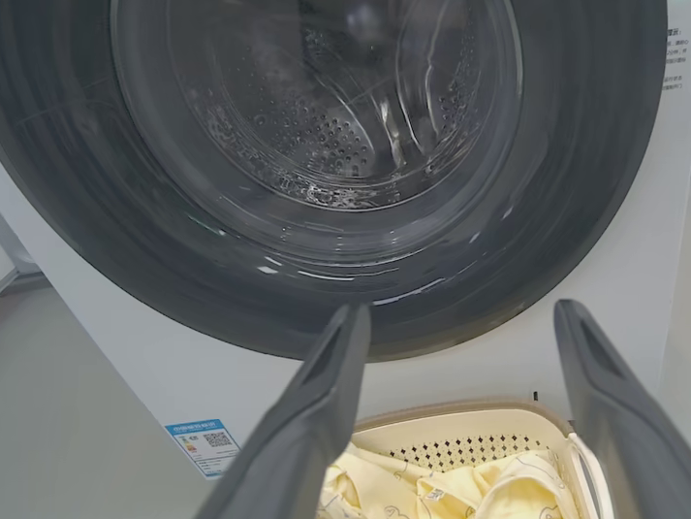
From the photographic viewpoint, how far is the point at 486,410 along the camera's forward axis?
484 mm

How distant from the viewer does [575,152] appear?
1.119ft

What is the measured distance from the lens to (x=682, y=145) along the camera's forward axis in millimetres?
357

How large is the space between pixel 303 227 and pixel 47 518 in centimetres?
58.1

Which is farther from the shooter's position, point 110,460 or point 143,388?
point 110,460

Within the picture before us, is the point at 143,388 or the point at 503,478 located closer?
the point at 503,478

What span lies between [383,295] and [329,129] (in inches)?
6.24

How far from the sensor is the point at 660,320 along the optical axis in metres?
0.46

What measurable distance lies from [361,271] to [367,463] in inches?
7.13

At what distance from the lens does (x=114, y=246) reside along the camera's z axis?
443mm

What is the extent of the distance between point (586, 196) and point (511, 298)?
0.11 m

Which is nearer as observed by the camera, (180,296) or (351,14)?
(351,14)

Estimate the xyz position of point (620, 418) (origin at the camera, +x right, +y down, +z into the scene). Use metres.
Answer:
(0.043, 0.026, 0.068)

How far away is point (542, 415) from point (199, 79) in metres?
0.44

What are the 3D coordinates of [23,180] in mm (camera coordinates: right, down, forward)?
(-241, -60, 413)

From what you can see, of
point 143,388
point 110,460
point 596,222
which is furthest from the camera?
point 110,460

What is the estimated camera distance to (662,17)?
27.3 centimetres

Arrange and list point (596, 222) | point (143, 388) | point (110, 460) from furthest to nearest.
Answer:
point (110, 460) → point (143, 388) → point (596, 222)

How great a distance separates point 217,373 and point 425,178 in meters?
0.31

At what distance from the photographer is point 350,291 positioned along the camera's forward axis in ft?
1.45

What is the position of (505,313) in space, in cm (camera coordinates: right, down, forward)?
(14.4, 5.1, 41.3)

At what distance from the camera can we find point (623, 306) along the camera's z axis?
1.482ft

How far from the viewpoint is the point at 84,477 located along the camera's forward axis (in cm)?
76.2
